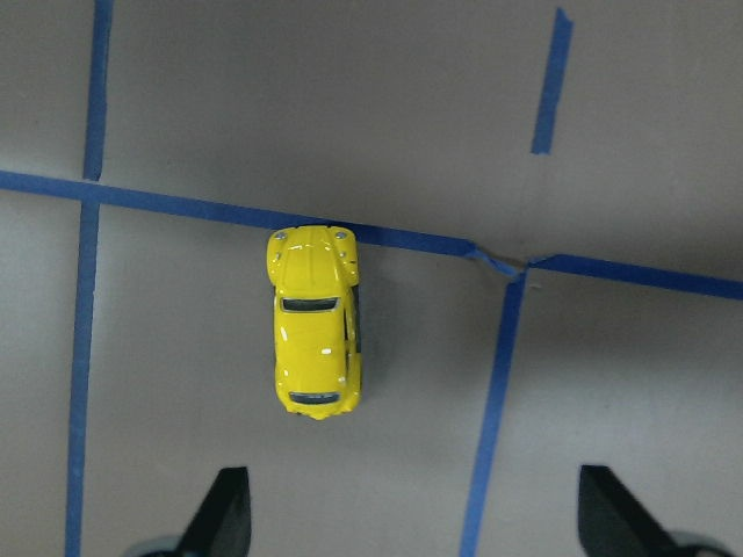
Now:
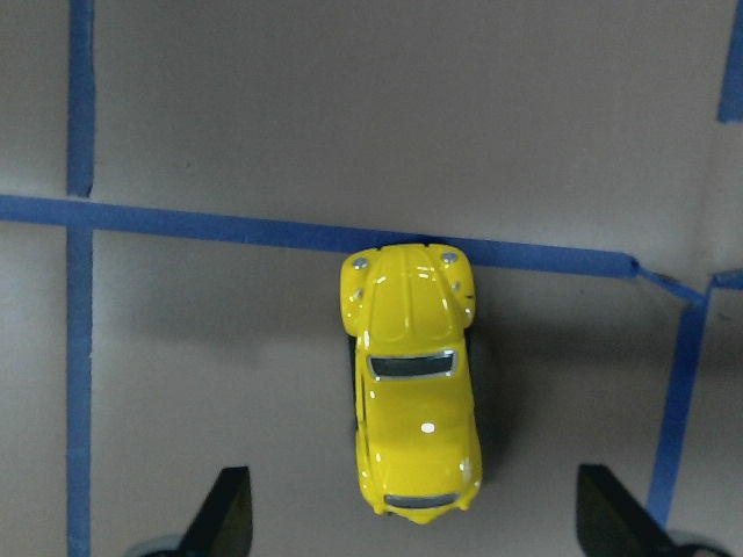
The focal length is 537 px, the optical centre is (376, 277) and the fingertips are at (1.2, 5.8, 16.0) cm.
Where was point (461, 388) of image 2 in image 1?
[341, 321]
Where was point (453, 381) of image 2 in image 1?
[336, 316]
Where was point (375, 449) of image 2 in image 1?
[283, 361]
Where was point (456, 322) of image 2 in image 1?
[342, 277]
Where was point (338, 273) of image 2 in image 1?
[266, 242]
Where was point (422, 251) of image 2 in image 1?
[324, 230]
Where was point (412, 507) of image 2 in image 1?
[308, 403]
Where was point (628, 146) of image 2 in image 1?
[470, 166]
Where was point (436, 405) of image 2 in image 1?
[323, 331]
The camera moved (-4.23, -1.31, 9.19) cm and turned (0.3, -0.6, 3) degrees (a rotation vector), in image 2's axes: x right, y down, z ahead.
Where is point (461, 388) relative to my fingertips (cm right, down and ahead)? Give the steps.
Same point in image 1: (341, 321)
Lens distortion: small
Without the rotation = (341, 321) rotated by (-0.3, 0.6, -3) degrees = (349, 325)
Disparity in x = 349 - 461 = -112 px
Pixels from centre = 349 - 376 = -27 px
Depth = (focal length · move right - pixels from centre · move ahead) / disparity = (537 · (-4.23) - (-27) · 9.19) / (-112) = (-2271.51 - (-248.13)) / (-112) = -2023.38 / (-112) = 18.1 cm
Right of the camera = (x - centre x) · depth / focal length = (461 - 376) · 18.1 / 537 = 2.9 cm
Down from the camera = (y - centre y) · depth / focal length = (388 - 277) · 18.1 / 537 = 3.7 cm
Offset = (right, down, depth) - fingertips = (2.9, 3.7, 18.1) - (1.2, 5.8, 16.0) = (1.7, -2.1, 2.1) cm
Would the fingertips close on that exact spot? no
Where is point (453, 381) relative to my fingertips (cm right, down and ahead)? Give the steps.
Same point in image 1: (336, 316)
Lens distortion: small
Without the rotation = (336, 316) rotated by (-0.3, 0.6, -3) degrees = (344, 321)
Disparity in x = 344 - 453 = -109 px
Pixels from centre = 344 - 376 = -32 px
Depth = (focal length · move right - pixels from centre · move ahead) / disparity = (537 · (-4.23) - (-32) · 9.19) / (-109) = (-2271.51 - (-294.08)) / (-109) = -1977.43 / (-109) = 18.1 cm
Right of the camera = (x - centre x) · depth / focal length = (453 - 376) · 18.1 / 537 = 2.6 cm
Down from the camera = (y - centre y) · depth / focal length = (381 - 277) · 18.1 / 537 = 3.5 cm
Offset = (right, down, depth) - fingertips = (2.6, 3.5, 18.1) - (1.2, 5.8, 16.0) = (1.4, -2.3, 2.1) cm
Would the fingertips close on that exact spot? no
